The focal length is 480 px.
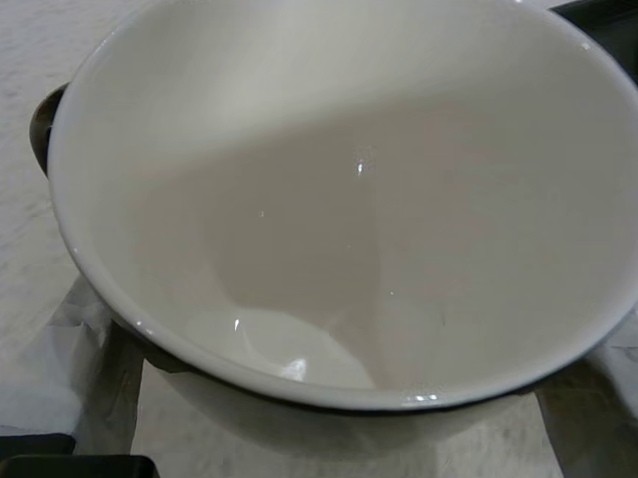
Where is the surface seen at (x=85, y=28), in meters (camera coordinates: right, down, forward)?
(-0.133, -0.120, 0.264)

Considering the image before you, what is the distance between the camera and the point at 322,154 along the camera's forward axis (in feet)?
0.436

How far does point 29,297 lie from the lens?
0.603ft

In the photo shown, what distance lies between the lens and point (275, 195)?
0.135 meters

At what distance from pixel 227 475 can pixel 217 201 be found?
9.6 cm

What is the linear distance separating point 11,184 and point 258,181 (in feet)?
0.487

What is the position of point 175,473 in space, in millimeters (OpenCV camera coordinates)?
(-49, 80, 156)

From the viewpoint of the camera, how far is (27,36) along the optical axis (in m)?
0.260

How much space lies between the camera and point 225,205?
128 mm

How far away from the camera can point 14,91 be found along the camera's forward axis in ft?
0.784

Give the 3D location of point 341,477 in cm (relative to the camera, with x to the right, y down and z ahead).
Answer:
(0.7, 8.1, 15.9)

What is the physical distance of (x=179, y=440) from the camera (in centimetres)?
16.1

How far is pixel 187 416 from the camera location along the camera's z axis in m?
0.165

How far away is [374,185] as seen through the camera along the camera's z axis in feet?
0.446
